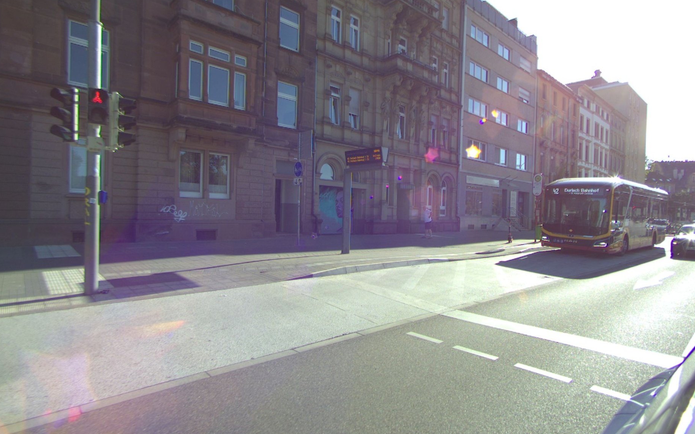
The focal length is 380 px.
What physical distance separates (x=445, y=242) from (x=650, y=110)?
253ft

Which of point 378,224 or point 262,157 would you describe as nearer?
point 262,157

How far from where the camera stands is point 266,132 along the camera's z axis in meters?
17.0

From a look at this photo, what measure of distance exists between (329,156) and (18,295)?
15.3m

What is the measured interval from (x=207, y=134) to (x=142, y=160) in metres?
2.51

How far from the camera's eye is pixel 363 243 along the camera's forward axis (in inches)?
631

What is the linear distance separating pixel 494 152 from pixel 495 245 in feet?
57.0

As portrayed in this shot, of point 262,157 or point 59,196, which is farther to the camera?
point 262,157

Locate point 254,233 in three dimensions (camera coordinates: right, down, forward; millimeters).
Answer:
(-4077, 682, 16371)

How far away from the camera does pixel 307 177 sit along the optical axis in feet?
61.1

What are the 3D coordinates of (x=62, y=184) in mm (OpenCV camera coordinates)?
(-9280, -1019, 12005)

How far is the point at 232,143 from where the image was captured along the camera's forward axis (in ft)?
51.3

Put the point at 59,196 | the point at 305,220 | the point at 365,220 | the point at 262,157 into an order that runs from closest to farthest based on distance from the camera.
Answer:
the point at 59,196 → the point at 262,157 → the point at 305,220 → the point at 365,220

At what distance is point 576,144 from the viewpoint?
45226 millimetres

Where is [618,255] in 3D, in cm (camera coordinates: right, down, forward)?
(1112, 152, 1575)

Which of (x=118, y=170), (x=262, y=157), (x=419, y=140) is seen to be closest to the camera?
(x=118, y=170)

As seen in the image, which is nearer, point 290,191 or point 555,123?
point 290,191

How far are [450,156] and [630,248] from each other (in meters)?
12.9

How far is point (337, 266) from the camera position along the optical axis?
8846 millimetres

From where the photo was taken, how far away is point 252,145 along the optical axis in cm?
1513

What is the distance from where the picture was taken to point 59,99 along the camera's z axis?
5.71 m

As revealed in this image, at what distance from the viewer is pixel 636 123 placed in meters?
64.3

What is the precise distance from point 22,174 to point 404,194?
18.6m
